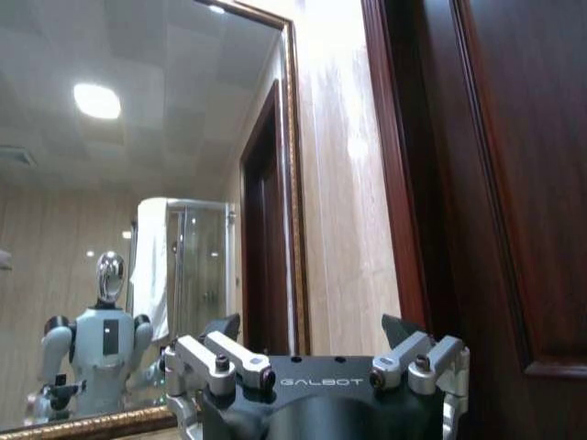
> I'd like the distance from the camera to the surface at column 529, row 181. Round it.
57 cm.
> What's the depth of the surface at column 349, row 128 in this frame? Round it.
97 cm.
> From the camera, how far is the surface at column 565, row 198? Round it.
51 cm.
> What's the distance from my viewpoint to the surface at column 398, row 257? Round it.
70 cm.
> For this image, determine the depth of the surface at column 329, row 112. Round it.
110 cm.
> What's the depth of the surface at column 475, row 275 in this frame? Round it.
64 cm.
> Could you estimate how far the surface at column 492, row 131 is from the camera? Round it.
64 cm.
